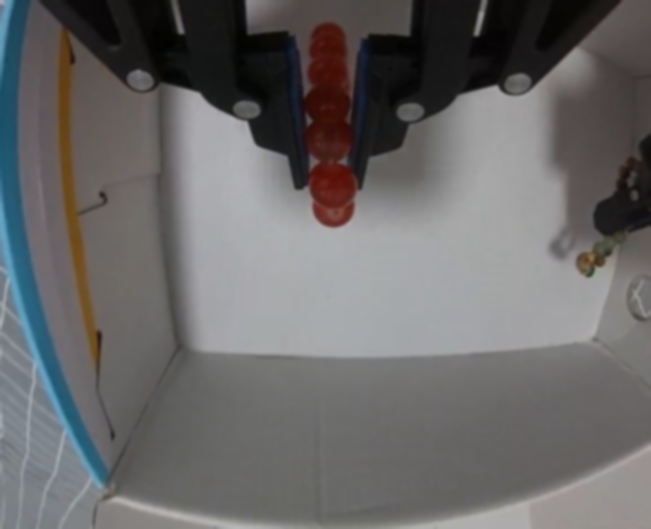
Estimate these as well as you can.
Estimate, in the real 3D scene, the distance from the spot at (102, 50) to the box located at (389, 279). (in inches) around 7.1 inches
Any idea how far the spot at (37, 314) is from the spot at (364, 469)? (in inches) around 5.6 inches
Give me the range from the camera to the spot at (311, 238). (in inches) around 7.5 inches
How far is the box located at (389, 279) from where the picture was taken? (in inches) around 7.9 inches
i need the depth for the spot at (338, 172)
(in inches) around 4.0 inches
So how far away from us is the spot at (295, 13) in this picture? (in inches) around 5.8 inches
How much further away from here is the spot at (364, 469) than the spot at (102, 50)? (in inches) around 3.4 inches
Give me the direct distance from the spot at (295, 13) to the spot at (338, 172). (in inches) around 4.5 inches
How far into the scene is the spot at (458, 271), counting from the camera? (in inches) around 7.9 inches
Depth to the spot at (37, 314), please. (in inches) around 3.1 inches
